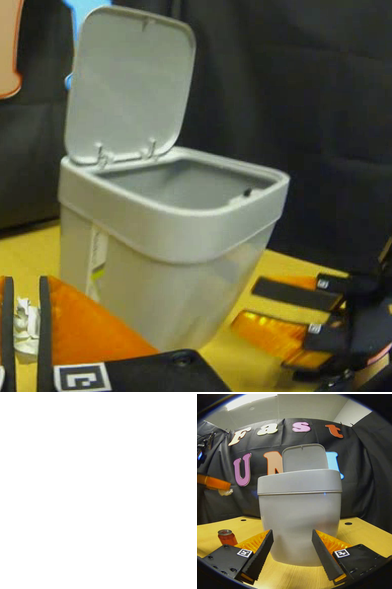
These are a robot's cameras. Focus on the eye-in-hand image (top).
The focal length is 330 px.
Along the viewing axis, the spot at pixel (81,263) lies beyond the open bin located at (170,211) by 80 mm.
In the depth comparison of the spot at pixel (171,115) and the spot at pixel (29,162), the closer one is the spot at pixel (171,115).
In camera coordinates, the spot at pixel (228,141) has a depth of 984 mm.
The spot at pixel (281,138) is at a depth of 910 mm.
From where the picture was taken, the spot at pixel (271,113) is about 903 mm away.
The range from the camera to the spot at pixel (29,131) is 514 mm.
